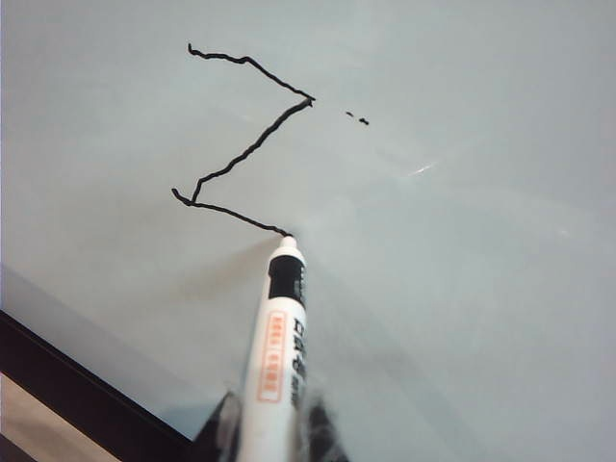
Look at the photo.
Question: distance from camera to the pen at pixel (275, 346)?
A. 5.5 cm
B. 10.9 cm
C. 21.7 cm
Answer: B

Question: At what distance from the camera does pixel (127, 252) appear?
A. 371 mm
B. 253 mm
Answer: B

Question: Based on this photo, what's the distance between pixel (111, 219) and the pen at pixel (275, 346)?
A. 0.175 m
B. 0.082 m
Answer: A

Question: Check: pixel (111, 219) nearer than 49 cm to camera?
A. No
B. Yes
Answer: B

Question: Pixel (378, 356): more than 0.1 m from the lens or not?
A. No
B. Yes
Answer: B

